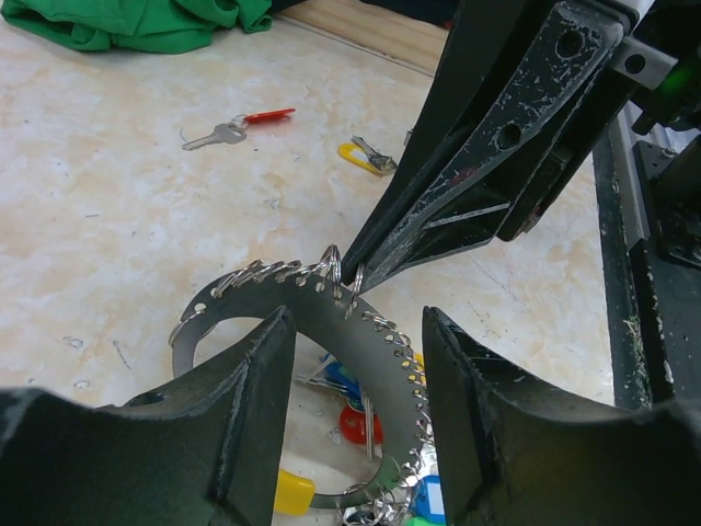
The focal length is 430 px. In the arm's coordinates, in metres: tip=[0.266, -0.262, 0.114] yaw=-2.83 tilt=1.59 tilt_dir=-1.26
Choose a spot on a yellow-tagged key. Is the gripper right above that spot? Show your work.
Yellow-tagged key: at (296, 490)
Where the gripper would land: (349, 353)
Error right in the image ≈ -0.015 m
Error up in the image ≈ -0.034 m
Image right, in the arm's axes = (cos(yaw), sin(yaw)) = (cos(-2.83), sin(-2.83)) = (-0.952, -0.307)
Image up, in the arm's axes = (-sin(yaw), cos(yaw)) = (0.307, -0.952)
Move = error right × image right + error up × image up = -0.015 × (-0.952, -0.307) + (-0.034) × (0.307, -0.952) = (0.004, 0.037) m
Goal = tip + move = (0.266, -0.262) + (0.004, 0.037) = (0.270, -0.225) m
Length of the move = √(0.004² + 0.037²) = 0.037 m
Lined up (within 0.02 m)? 0.037 ≥ 0.02, so no
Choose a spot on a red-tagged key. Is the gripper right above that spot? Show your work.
Red-tagged key: at (268, 115)
Where the gripper would land: (349, 353)
Error right in the image ≈ -0.067 m
Error up in the image ≈ 0.254 m
Image right, in the arm's axes = (cos(yaw), sin(yaw)) = (cos(-2.83), sin(-2.83)) = (-0.952, -0.307)
Image up, in the arm's axes = (-sin(yaw), cos(yaw)) = (0.307, -0.952)
Move = error right × image right + error up × image up = -0.067 × (-0.952, -0.307) + 0.254 × (0.307, -0.952) = (0.142, -0.221) m
Goal = tip + move = (0.266, -0.262) + (0.142, -0.221) = (0.408, -0.483) m
Length of the move = √(0.142² + (-0.221)²) = 0.263 m
Lined up (within 0.02 m)? 0.263 ≥ 0.02, so no
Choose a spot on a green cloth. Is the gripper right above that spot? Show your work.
Green cloth: at (157, 26)
Where the gripper would land: (349, 353)
Error right in the image ≈ -0.178 m
Error up in the image ≈ 0.327 m
Image right, in the arm's axes = (cos(yaw), sin(yaw)) = (cos(-2.83), sin(-2.83)) = (-0.952, -0.307)
Image up, in the arm's axes = (-sin(yaw), cos(yaw)) = (0.307, -0.952)
Move = error right × image right + error up × image up = -0.178 × (-0.952, -0.307) + 0.327 × (0.307, -0.952) = (0.270, -0.257) m
Goal = tip + move = (0.266, -0.262) + (0.270, -0.257) = (0.536, -0.519) m
Length of the move = √(0.270² + (-0.257)²) = 0.373 m
Lined up (within 0.02 m)? 0.373 ≥ 0.02, so no
